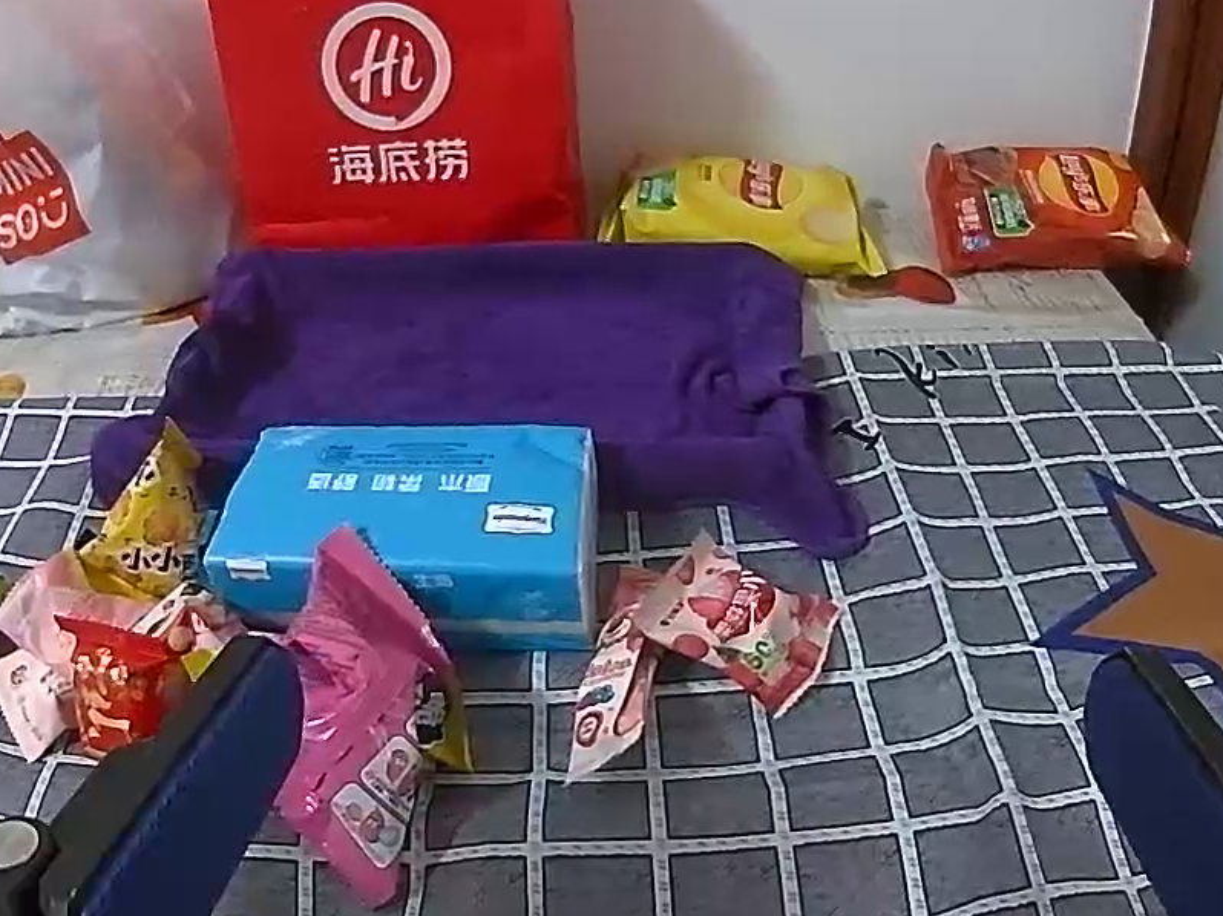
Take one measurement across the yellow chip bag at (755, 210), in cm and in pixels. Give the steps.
Physical size ~ 16.8 cm
Edges: (627, 188), (867, 230)
Size in the image = sqrt((867 - 627)**2 + (230 - 188)**2) = 244 px
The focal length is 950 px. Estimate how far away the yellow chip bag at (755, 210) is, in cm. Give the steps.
Depth = focal length * physical size / size in the image = 950 * 16.8 / 244 = 65.4 cm
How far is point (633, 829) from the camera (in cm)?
30.3
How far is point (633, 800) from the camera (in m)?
0.32
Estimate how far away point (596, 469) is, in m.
0.42
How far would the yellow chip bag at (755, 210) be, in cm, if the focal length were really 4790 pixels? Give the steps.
Depth = focal length * physical size / size in the image = 4790 * 16.8 / 244 = 329.8 cm
